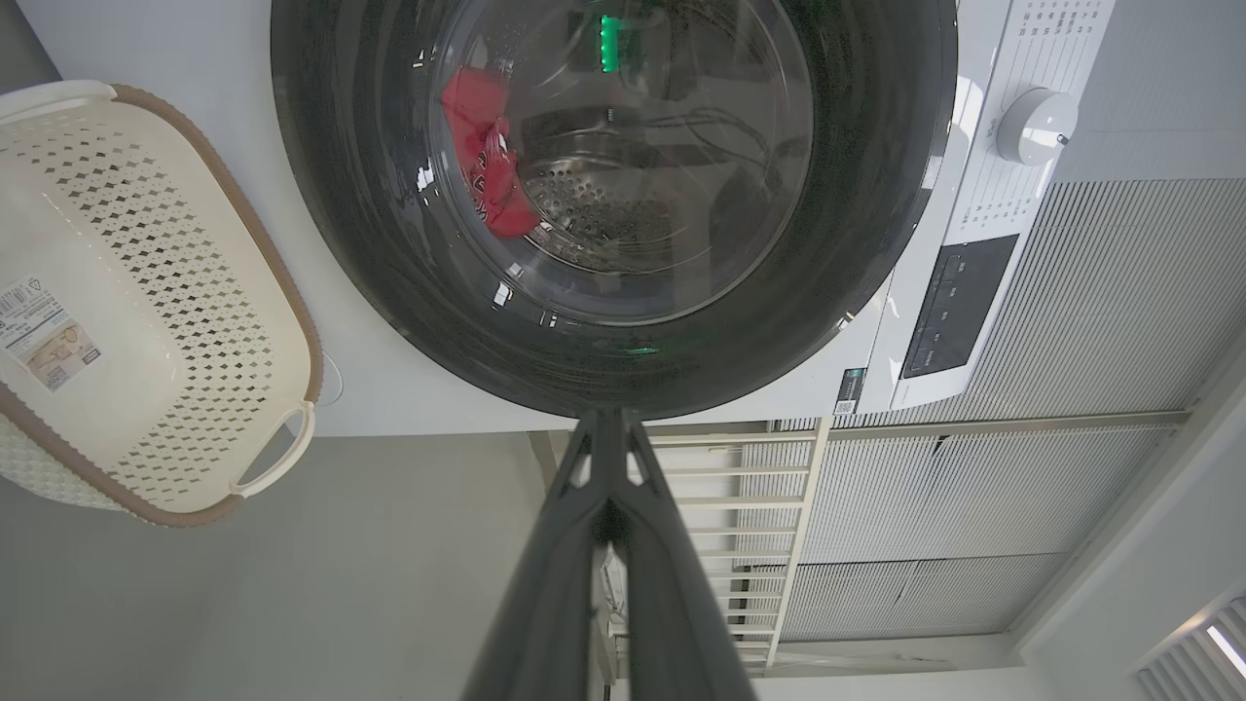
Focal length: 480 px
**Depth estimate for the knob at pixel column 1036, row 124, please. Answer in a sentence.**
The knob at pixel column 1036, row 124 appears at a camera distance of 35.7 centimetres.

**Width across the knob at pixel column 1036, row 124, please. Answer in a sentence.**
For the knob at pixel column 1036, row 124, the width is 5.4 centimetres.

